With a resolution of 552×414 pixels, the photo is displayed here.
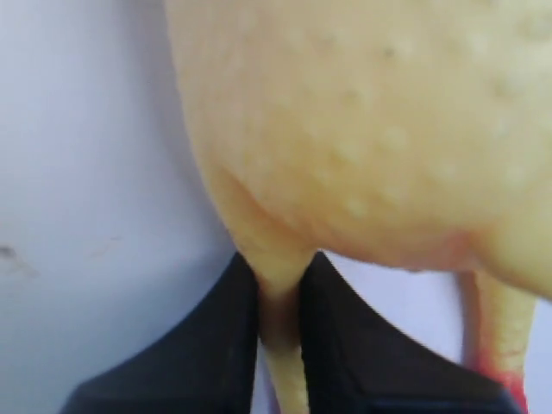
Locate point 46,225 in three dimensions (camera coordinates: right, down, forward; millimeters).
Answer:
(-62, 10, 115)

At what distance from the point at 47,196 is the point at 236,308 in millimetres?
65

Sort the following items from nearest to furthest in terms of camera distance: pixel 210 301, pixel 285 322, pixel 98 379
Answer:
pixel 98 379 → pixel 210 301 → pixel 285 322

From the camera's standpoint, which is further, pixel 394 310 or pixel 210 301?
pixel 394 310

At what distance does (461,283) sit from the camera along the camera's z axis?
130 millimetres

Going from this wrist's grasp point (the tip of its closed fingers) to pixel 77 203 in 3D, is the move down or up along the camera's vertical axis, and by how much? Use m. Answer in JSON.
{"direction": "up", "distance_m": 0.028}

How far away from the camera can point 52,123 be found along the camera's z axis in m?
0.11

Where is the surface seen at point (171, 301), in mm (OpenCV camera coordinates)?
(-30, 33, 123)

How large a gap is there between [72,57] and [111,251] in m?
0.05

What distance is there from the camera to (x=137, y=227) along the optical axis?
0.387 ft

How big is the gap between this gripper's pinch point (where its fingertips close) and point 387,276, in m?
0.03

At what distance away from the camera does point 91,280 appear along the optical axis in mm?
121

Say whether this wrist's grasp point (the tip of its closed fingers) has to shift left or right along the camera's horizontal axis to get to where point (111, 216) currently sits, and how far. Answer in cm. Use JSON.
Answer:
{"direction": "left", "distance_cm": 4.6}

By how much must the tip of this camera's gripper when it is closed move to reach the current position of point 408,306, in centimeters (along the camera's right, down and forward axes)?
(3.9, 0.4, 1.1)

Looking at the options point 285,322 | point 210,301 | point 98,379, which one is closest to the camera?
point 98,379

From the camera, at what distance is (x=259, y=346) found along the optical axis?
0.12m

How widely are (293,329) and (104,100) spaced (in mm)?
77

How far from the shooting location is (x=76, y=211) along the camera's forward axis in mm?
116

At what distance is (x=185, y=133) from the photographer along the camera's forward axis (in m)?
0.11

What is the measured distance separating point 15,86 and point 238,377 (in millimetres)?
92

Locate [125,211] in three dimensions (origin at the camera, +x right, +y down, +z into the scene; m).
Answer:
(-0.041, 0.007, 0.117)

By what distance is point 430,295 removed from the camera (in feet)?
0.43

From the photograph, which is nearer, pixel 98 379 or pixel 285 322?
pixel 98 379

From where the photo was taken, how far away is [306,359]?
4.13 inches

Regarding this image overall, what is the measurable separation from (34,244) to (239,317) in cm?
6.8
